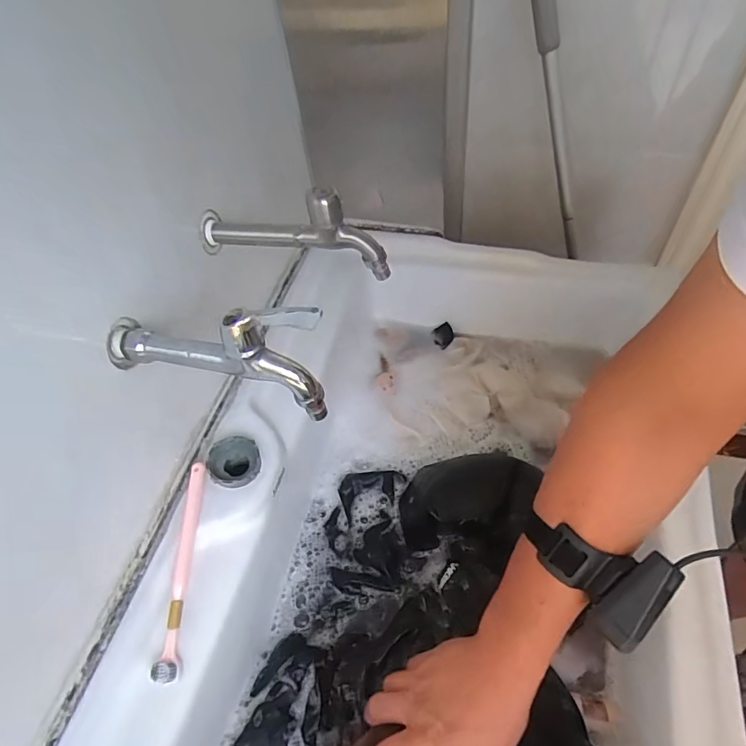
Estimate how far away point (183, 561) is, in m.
0.43
